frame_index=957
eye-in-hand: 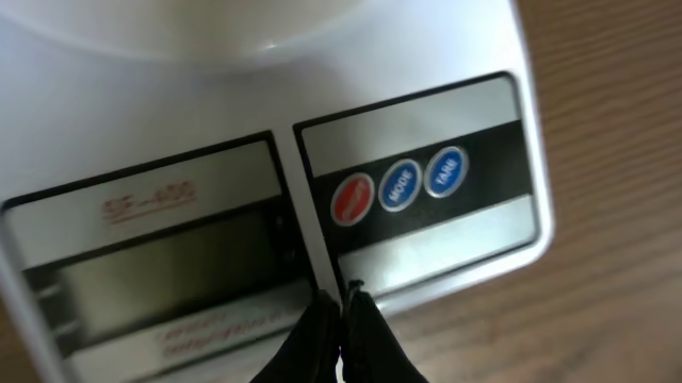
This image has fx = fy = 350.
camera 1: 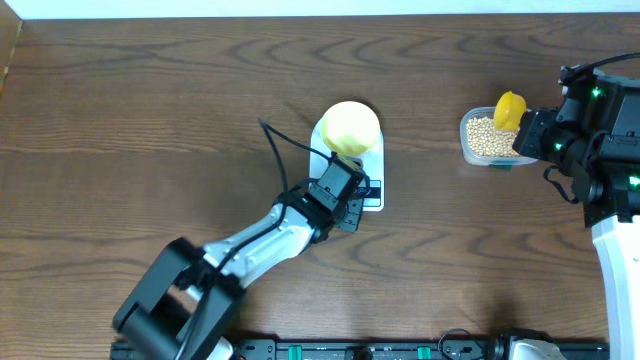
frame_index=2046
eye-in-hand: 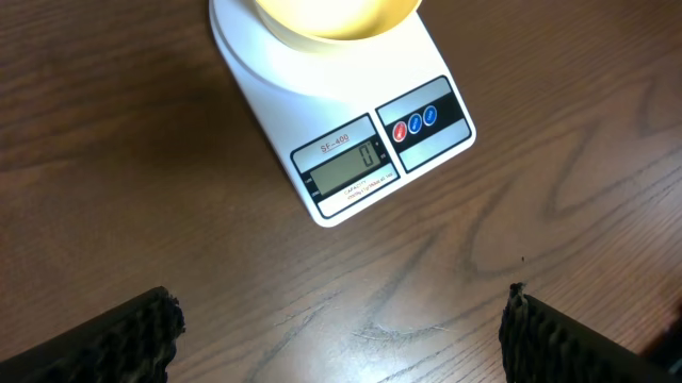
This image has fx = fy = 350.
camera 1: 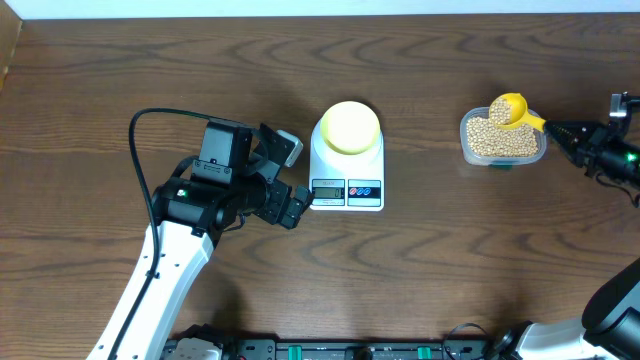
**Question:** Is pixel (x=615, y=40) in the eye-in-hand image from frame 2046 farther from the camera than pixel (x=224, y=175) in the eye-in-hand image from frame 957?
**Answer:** yes

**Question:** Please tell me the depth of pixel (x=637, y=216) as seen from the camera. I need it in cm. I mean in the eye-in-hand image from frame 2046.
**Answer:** 32.6

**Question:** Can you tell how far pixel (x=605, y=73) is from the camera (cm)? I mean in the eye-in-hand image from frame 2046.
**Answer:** 33.5

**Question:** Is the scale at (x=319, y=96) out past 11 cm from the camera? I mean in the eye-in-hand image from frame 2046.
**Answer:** yes

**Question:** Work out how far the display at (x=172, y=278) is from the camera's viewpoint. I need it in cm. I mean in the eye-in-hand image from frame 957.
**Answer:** 9.0

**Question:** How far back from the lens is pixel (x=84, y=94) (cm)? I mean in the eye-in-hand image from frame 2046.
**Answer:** 24.3

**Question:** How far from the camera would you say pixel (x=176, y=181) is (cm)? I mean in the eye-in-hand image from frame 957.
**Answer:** 8.7

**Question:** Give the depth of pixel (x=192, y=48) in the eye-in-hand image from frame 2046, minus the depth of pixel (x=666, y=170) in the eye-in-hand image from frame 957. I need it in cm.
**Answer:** 12.3

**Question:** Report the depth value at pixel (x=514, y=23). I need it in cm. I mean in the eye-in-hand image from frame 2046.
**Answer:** 32.0

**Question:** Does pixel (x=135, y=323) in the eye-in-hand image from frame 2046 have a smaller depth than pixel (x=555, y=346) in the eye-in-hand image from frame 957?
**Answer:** yes

